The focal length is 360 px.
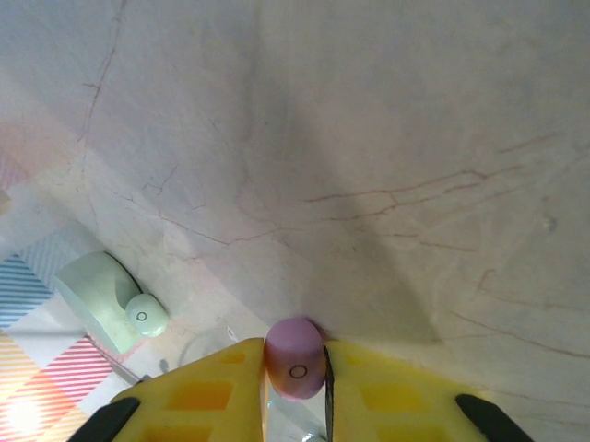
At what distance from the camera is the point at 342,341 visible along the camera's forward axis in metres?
0.087

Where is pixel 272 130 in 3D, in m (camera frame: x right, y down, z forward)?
(-0.003, -0.016, 0.062)

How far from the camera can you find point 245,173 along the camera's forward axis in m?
0.073

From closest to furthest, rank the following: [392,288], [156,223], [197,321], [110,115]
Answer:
1. [392,288]
2. [110,115]
3. [156,223]
4. [197,321]

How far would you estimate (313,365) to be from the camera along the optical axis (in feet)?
0.281

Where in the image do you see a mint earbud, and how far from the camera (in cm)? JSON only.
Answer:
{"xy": [146, 314], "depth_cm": 16.6}

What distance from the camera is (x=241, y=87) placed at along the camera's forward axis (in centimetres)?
6.0

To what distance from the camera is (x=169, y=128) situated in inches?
3.20

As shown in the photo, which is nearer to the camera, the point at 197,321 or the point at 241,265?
the point at 241,265

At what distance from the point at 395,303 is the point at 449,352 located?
0.013m

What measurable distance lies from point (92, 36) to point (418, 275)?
0.084 m

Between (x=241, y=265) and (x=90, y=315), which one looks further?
(x=90, y=315)

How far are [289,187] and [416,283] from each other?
2.8 cm

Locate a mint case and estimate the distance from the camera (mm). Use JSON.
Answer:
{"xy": [97, 291], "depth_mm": 165}

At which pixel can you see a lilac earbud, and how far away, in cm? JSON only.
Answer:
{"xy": [296, 359], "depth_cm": 8.4}

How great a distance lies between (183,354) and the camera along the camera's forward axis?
20.8cm

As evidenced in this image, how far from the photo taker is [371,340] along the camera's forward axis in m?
0.080

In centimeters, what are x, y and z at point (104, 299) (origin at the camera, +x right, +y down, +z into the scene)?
(-8.6, 3.6, 16.6)

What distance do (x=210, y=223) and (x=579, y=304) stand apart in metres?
0.077

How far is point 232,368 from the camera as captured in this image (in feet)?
0.243
